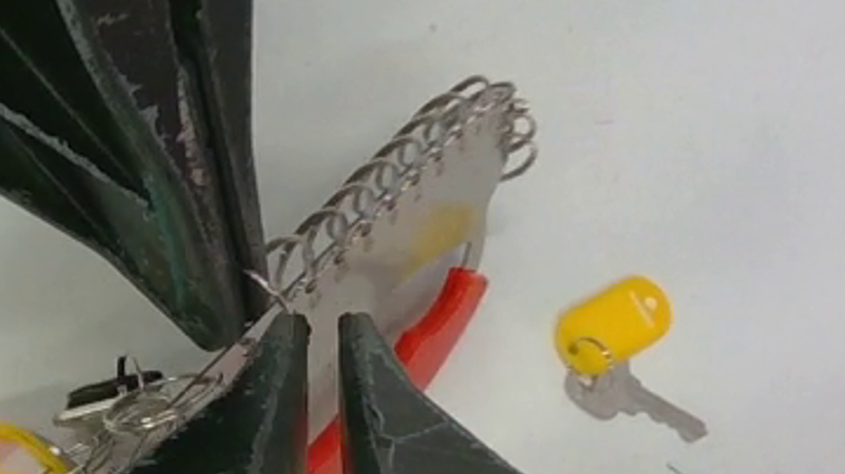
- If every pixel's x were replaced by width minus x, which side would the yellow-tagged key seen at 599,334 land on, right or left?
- left
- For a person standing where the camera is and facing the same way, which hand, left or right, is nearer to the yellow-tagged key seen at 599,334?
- right
